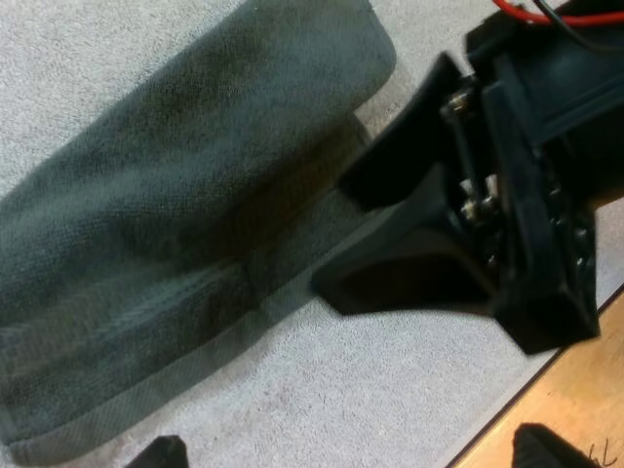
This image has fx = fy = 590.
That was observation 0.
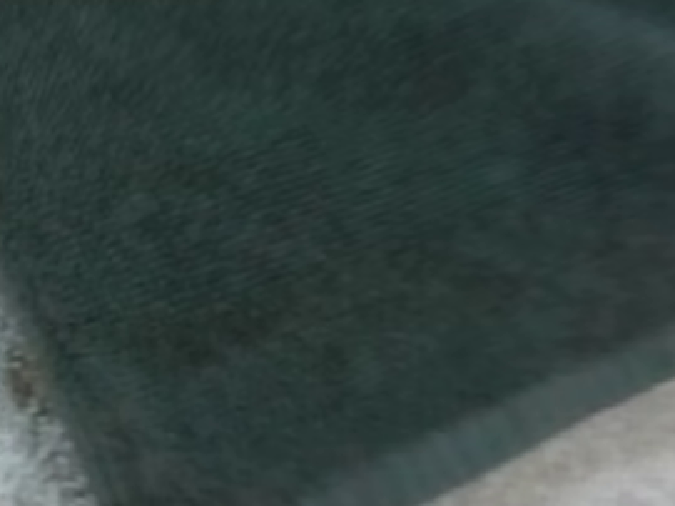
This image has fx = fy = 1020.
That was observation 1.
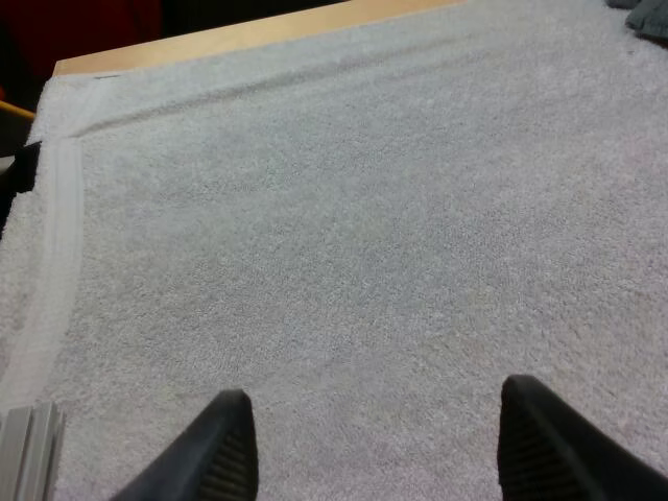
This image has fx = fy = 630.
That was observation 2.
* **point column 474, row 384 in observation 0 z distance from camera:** 0.381 m.
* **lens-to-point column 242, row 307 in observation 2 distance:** 0.342 m.
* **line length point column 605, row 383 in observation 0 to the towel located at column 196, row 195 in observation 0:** 0.323 m.
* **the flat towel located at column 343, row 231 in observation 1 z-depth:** 0.224 m.
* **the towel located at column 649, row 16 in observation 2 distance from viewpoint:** 0.455 m.
